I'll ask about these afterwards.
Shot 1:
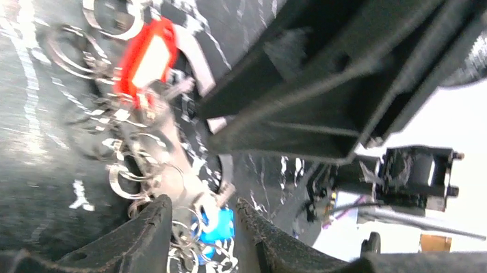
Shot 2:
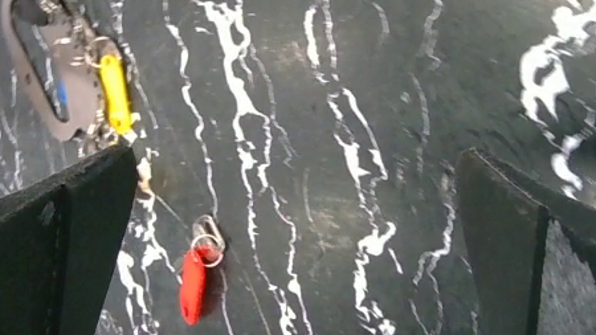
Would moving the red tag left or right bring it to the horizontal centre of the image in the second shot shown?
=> right
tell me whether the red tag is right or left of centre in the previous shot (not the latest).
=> left
